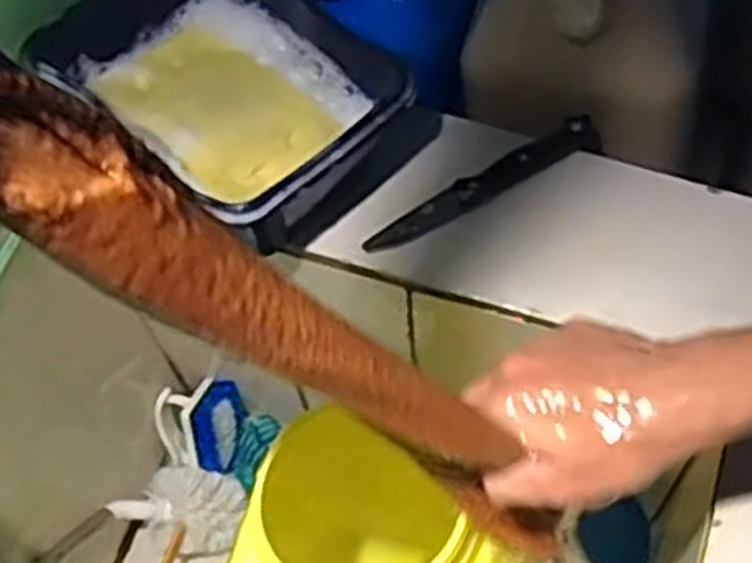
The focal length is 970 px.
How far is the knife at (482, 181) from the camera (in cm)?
65.0
